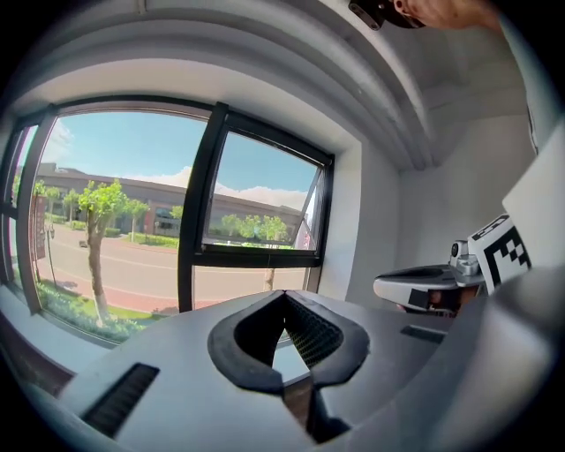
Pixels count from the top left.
Query: I'm trying to tell which is farther from the camera, point [200, 271] or point [326, 284].
Result: point [326, 284]
Query: I'm trying to tell which is farther from the camera, point [283, 146] or point [201, 164].
Result: point [283, 146]
Query: Can you measure point [337, 160] to point [200, 271]? Answer in cm. Leave out the unit.
Result: 124.8
Query: Please tell me the depth of point [337, 180] as seen from the camera. Answer in cm. Leave out the unit.
Result: 95.2
